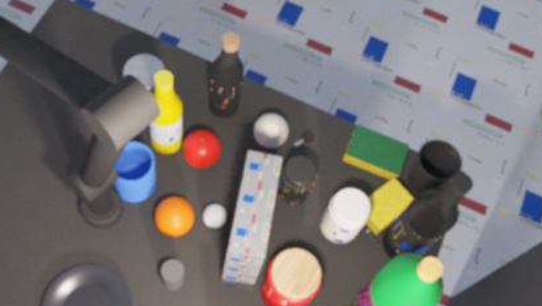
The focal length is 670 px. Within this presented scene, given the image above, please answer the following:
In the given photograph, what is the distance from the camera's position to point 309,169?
1.19m

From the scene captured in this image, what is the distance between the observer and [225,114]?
1.31 m

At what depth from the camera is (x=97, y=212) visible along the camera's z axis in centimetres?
116.2

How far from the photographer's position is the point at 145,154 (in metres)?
1.20

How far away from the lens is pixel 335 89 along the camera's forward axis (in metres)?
2.23

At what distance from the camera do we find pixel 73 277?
114.6 cm

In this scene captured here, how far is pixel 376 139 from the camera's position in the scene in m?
1.31

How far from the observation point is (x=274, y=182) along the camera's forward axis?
3.437ft

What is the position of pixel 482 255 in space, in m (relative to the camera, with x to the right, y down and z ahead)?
(0.636, 0.309, 2.048)

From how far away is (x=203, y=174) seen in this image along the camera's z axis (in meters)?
1.27

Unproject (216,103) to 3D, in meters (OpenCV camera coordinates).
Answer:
(-0.105, -0.095, 1.281)

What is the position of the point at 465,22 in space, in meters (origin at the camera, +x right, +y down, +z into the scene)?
(0.698, -0.469, 2.417)
